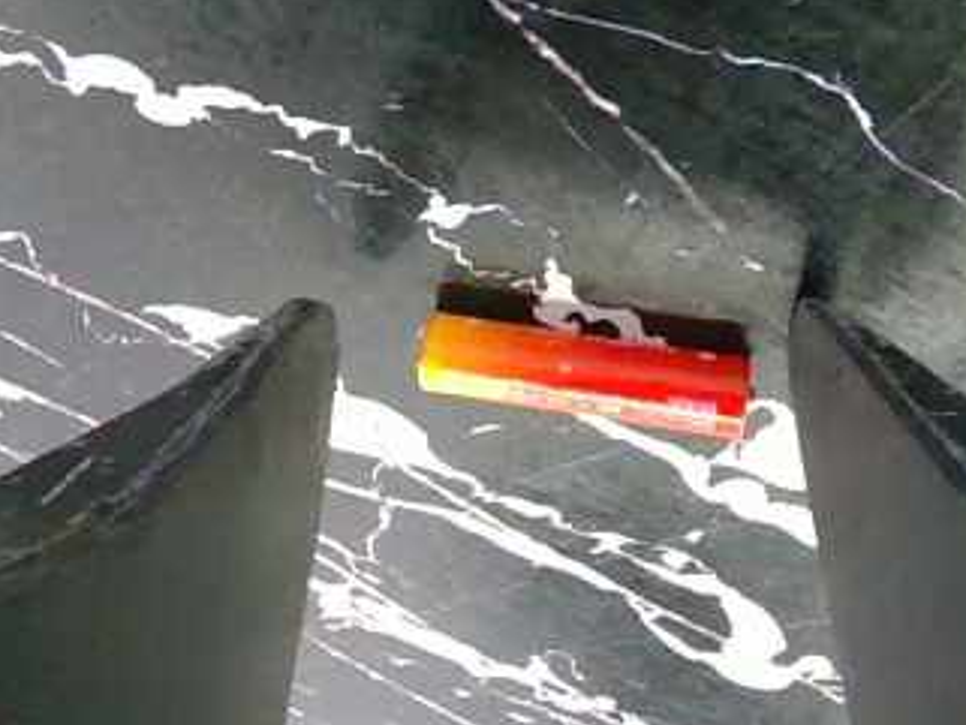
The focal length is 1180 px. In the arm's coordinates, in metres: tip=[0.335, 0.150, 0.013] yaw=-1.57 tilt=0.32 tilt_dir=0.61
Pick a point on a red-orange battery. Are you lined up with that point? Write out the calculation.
Red-orange battery: at (591, 356)
Where the gripper would land: (580, 303)
Offset right in the picture ≈ 0.002 m
Offset up in the picture ≈ -0.005 m
Picture right, in the arm's axes = (cos(yaw), sin(yaw)) = (cos(-1.57), sin(-1.57)) = (0.001, -1.000)
Picture up, in the arm's axes = (-sin(yaw), cos(yaw)) = (1.000, 0.001)
Move = offset right × picture right + offset up × picture up = 0.002 × (0.001, -1.000) + (-0.005) × (1.000, 0.001) = (-0.005, -0.002) m
Target = tip + move = (0.335, 0.150) + (-0.005, -0.002) = (0.330, 0.148) m
Length of the move = √((-0.005)² + (-0.002)²) = 0.005 m
Lined up (within 0.02 m)? 0.005 < 0.02, so yes
